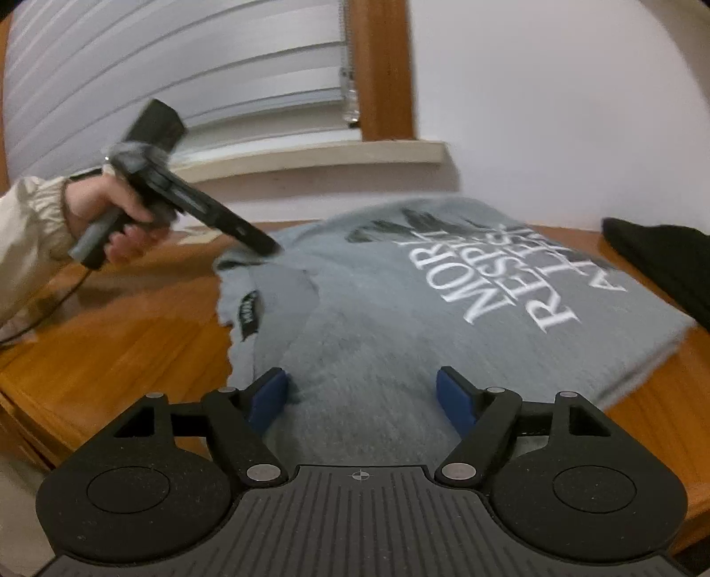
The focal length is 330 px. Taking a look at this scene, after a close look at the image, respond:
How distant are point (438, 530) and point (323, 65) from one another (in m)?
0.526

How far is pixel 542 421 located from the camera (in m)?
0.079

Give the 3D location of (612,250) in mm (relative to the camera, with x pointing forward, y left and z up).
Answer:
(345, -335, 76)

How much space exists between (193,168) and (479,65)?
0.436m

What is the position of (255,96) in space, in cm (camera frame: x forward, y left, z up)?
(42.8, 17.0, 33.6)

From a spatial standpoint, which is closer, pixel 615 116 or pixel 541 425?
pixel 541 425

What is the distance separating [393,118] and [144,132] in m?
0.298

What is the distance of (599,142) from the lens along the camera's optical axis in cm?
33.5

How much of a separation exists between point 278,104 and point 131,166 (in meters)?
0.310

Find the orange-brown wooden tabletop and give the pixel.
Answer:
[133, 329]

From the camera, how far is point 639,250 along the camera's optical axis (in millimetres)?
304

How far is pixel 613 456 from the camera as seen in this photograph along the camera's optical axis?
0.052 metres

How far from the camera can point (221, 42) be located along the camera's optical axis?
1.233ft

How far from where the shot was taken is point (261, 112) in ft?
1.453

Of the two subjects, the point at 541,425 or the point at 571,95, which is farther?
the point at 571,95

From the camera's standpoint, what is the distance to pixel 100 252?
22.6 centimetres

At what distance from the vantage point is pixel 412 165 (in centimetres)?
40.5

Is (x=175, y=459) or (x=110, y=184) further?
(x=110, y=184)

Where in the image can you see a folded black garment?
(666,262)
